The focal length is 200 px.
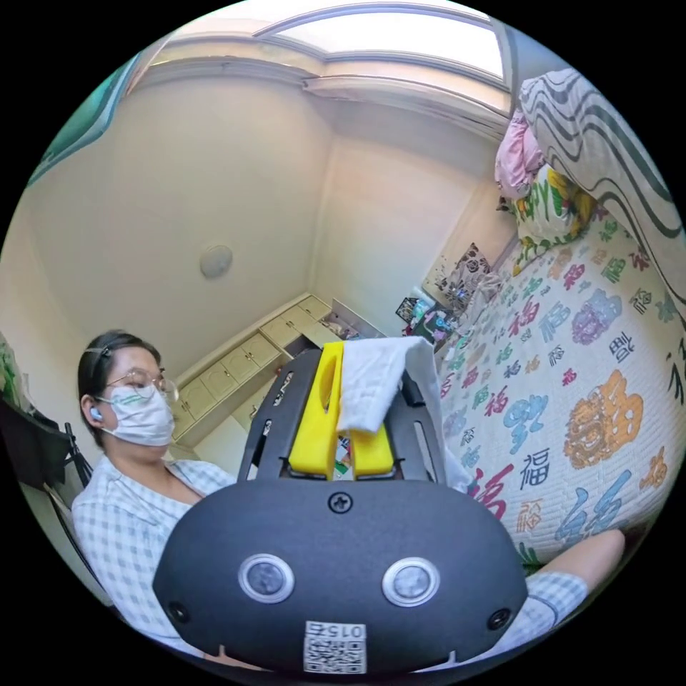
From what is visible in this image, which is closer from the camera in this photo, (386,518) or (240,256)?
(386,518)

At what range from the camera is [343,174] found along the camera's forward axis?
73.35 inches

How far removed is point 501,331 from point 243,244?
91.52 inches

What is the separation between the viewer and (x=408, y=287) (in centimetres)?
231.4

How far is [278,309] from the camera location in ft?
10.237

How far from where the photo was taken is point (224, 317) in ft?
7.565

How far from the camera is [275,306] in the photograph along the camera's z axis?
3028 mm

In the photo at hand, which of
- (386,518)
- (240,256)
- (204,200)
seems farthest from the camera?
(240,256)

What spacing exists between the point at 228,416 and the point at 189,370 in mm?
893

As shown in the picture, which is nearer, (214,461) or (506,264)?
(506,264)

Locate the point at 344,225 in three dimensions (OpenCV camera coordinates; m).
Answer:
(0.008, -1.569, 2.298)

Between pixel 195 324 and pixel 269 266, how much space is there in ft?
3.805

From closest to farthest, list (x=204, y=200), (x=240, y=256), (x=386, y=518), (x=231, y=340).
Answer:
(x=386, y=518) → (x=204, y=200) → (x=240, y=256) → (x=231, y=340)

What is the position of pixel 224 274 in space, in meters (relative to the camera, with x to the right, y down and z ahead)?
(-1.295, -0.811, 1.883)

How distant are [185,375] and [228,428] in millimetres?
972

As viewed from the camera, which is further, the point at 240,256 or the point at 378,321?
the point at 378,321

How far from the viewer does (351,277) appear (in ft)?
9.018

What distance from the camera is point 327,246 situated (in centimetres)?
264.8

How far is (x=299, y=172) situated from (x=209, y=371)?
2.741m

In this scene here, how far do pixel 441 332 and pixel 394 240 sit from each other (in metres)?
1.157

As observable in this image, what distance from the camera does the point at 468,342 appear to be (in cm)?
120.9

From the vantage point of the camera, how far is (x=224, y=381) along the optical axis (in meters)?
2.447

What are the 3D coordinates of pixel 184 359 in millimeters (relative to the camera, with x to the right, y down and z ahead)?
(-2031, 128, 2089)
